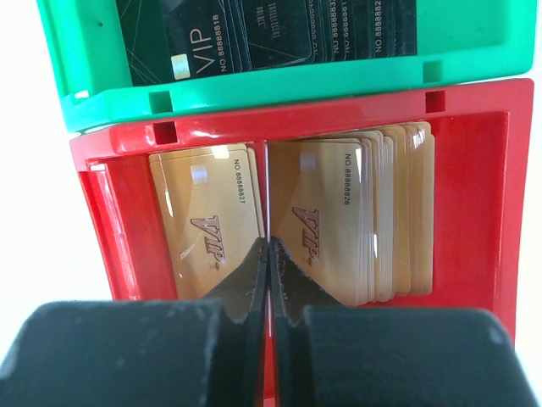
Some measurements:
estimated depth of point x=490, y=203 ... 12.7 cm
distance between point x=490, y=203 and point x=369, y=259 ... 6.4 cm
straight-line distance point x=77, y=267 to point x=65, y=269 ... 0.7 cm
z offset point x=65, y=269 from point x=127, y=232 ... 4.7 cm
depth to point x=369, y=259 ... 17.3 cm
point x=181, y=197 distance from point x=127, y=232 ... 4.1 cm
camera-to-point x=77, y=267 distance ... 19.7 cm
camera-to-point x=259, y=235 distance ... 19.2 cm
